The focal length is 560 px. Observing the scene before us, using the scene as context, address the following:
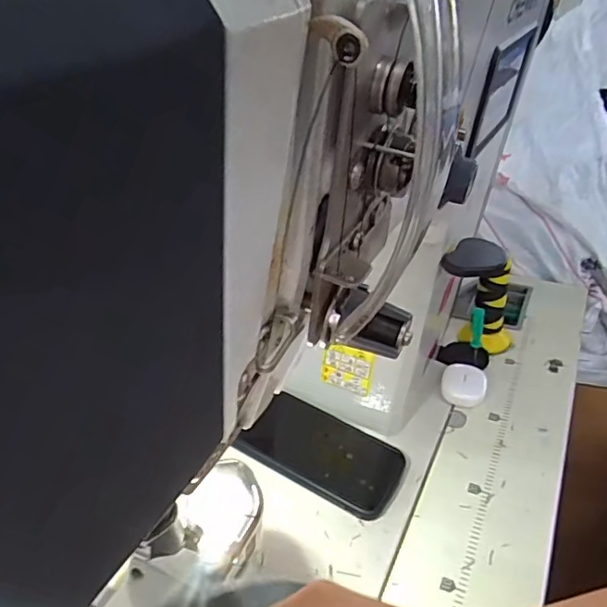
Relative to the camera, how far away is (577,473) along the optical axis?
0.86 metres

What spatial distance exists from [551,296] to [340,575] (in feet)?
1.62

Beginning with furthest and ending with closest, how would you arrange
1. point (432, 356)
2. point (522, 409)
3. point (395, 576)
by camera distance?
point (432, 356)
point (522, 409)
point (395, 576)

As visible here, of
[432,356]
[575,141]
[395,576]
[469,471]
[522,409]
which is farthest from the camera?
[575,141]

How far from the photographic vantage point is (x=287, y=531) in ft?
1.53

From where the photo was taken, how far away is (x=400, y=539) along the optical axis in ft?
1.53

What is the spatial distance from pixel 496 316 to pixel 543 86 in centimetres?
37.1

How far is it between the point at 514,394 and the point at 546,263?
0.27 metres

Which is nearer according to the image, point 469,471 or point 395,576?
point 395,576

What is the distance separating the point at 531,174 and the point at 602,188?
95 millimetres

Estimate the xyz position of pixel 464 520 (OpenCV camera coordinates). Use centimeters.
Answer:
(13.8, 18.7, 48.3)

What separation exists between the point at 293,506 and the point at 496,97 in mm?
381

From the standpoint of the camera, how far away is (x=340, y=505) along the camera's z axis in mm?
489

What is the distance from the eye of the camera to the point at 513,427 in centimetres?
56.7

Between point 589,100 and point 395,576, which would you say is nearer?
point 395,576

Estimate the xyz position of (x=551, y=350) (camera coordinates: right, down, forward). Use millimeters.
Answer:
(294, 56, 666)

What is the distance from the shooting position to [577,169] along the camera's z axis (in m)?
0.74

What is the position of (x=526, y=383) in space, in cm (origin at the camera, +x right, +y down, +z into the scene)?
(24.7, 8.9, 62.3)

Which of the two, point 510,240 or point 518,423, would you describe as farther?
point 510,240

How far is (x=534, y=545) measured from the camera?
0.46 meters

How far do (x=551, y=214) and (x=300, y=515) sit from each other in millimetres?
566

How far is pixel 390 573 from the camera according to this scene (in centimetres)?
44.6

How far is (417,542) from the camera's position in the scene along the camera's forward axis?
46.7 cm
